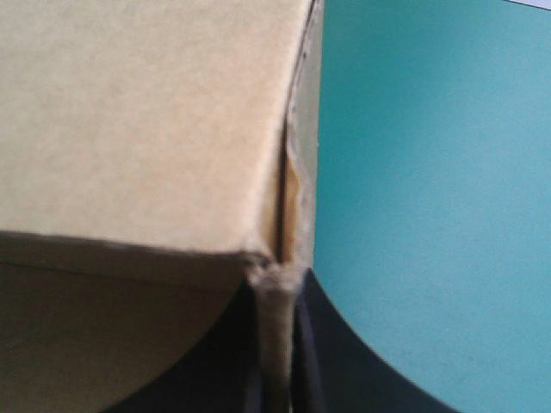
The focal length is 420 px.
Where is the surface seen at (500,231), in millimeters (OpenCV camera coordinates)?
(138, 27, 261)

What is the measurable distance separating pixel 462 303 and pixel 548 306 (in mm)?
44

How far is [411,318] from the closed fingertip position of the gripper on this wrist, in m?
0.146

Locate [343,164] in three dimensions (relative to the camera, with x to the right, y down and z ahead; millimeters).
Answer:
(49, -16, 305)

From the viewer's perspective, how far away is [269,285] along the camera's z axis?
0.101 m

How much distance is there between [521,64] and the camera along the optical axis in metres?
0.336

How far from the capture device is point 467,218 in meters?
0.269

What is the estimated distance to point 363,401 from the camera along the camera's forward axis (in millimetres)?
62

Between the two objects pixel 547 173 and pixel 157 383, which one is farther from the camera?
pixel 547 173

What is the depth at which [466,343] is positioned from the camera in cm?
23.0

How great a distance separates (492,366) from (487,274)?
5.1 centimetres

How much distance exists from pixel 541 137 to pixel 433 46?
0.118 m

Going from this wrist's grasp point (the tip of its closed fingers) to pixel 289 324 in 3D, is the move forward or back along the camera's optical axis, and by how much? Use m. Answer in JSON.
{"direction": "back", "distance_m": 0.023}

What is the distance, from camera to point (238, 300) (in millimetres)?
98

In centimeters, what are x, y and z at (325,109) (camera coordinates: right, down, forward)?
(4.1, -6.1, 33.7)

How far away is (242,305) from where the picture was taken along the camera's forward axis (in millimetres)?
95

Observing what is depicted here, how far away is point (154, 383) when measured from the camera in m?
0.067

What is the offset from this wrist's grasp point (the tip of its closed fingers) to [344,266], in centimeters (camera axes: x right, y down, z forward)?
(4.2, 1.7, 13.9)

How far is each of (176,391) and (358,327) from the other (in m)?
0.194

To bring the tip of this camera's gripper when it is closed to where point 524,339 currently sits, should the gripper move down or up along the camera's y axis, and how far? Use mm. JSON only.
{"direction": "down", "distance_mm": 49}

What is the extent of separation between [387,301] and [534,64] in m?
0.228

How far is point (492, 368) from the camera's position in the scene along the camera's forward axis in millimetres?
221

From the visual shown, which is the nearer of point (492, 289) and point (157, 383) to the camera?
point (157, 383)

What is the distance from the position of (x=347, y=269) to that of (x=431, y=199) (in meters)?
0.075

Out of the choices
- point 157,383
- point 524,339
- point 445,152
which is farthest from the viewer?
point 445,152

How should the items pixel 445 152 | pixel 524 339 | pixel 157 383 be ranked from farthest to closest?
pixel 445 152, pixel 524 339, pixel 157 383
